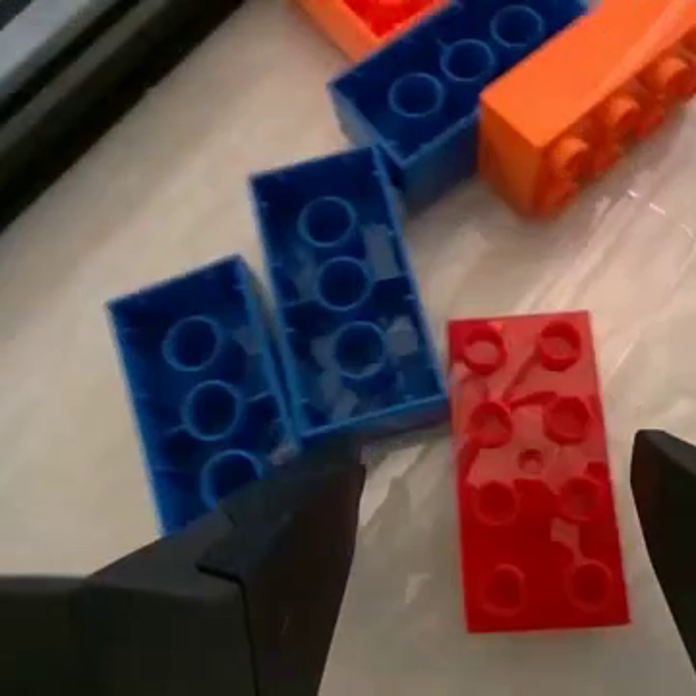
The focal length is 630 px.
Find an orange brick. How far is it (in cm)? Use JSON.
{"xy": [602, 105], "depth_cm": 13.9}
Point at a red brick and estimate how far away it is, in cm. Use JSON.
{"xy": [538, 464], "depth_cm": 12.7}
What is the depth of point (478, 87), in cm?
15.4
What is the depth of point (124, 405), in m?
0.159
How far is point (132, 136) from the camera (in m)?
0.182
